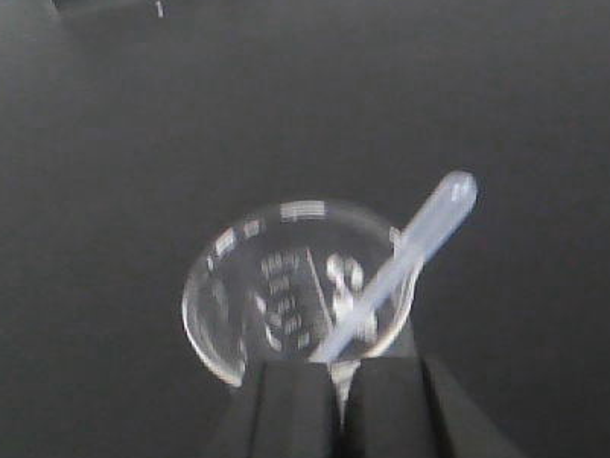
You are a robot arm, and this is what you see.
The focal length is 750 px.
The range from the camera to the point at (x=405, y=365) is 11 cm.
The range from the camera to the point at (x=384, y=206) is 40 cm.
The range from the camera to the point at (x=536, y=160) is 40 cm.
